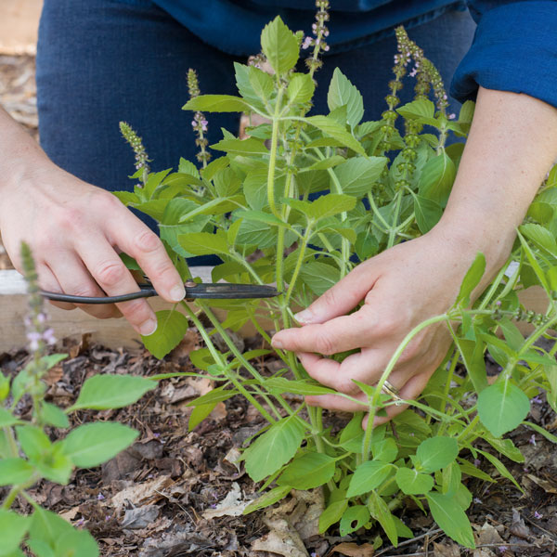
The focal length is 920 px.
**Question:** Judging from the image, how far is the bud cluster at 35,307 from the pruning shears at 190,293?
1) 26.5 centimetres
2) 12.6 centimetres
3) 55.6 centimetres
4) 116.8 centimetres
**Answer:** 1)

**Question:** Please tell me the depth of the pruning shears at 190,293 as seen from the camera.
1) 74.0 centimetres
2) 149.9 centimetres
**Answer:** 1)

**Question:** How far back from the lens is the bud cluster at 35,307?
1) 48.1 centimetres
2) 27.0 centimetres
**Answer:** 1)

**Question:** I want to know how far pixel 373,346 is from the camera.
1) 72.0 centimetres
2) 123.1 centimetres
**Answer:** 1)

